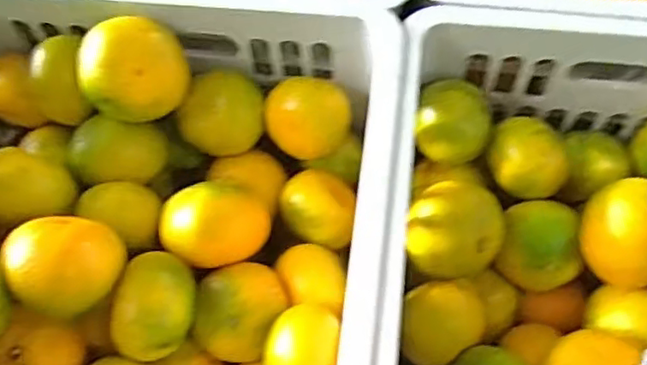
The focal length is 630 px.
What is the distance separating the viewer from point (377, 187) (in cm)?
36.1

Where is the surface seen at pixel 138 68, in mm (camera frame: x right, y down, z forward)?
(-127, -78, 429)

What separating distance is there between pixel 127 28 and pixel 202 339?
0.720ft

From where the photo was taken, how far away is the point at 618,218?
413mm

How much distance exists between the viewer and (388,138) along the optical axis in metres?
0.377

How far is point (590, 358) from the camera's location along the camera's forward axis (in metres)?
0.392

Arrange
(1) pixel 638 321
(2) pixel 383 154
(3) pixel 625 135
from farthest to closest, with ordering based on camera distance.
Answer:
(3) pixel 625 135, (1) pixel 638 321, (2) pixel 383 154

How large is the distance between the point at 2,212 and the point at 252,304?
0.599 feet

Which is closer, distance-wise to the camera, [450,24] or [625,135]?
[450,24]

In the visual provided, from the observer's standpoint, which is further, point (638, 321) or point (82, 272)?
point (638, 321)

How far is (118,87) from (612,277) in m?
0.362

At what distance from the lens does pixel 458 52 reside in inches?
17.68

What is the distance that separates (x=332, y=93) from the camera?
0.470 m

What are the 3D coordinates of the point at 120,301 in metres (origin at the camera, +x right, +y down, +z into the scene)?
(-0.128, 0.075, 0.395)

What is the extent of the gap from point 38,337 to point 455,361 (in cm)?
27.4

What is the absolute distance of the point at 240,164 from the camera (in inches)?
19.22

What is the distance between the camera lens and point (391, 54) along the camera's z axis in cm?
40.8

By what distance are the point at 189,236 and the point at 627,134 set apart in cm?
34.8

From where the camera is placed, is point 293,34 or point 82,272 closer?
point 82,272

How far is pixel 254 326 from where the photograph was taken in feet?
1.375

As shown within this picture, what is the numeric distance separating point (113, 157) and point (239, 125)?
9.6cm

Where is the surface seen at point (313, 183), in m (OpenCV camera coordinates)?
(-0.007, 0.001, 0.477)

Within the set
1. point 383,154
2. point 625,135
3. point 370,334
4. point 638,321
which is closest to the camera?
point 370,334
